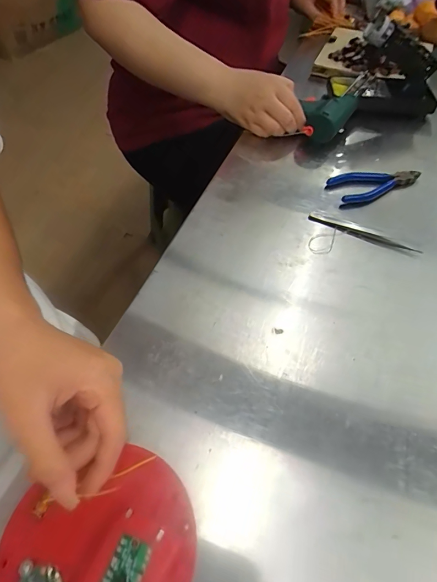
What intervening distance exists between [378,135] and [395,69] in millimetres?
144

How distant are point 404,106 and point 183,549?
0.657 meters

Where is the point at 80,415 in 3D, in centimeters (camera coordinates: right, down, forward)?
(-10.1, 9.1, 26.0)

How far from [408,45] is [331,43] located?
19.8 centimetres

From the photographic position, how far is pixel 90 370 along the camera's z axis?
0.740 ft

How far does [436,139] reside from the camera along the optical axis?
20.82 inches

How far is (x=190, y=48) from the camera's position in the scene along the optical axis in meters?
0.531

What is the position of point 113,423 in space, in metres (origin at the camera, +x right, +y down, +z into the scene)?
(-0.068, 0.086, 0.230)

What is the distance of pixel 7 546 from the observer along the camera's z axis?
9.06 inches

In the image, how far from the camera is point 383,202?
459mm

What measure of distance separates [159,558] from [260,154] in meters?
0.502

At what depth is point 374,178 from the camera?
1.495 ft

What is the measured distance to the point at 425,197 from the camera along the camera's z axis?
457mm

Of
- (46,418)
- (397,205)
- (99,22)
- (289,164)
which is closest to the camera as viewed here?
(46,418)

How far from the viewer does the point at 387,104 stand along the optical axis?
563 mm

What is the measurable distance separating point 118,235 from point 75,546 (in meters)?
1.285

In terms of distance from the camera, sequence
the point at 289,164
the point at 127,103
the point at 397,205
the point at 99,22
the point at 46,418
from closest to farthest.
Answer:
1. the point at 46,418
2. the point at 397,205
3. the point at 289,164
4. the point at 99,22
5. the point at 127,103

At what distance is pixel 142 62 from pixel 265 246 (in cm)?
40.9

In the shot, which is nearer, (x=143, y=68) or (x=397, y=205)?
(x=397, y=205)

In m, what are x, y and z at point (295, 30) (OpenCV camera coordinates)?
(0.168, -0.571, 0.779)

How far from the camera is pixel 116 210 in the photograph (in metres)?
1.519

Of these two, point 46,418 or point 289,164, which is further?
point 289,164
